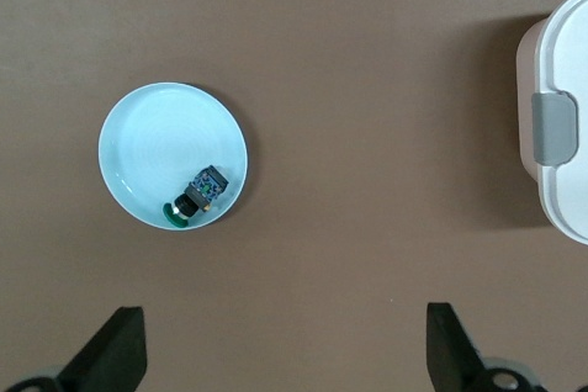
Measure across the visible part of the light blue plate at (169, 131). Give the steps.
Real size ≈ 18.5 cm
Opposite edges: (99, 156), (247, 156)
Size in pixels = 247 - 99 = 148 px
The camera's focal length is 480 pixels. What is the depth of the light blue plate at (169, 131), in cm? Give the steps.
Depth = focal length × real size / size in pixels = 480 × 18.5 / 148 = 60.0 cm
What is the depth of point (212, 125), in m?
0.584
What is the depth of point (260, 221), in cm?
60.6
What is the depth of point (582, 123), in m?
0.411
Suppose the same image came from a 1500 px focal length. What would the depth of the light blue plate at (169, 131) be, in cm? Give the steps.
Depth = focal length × real size / size in pixels = 1500 × 18.5 / 148 = 187.5 cm
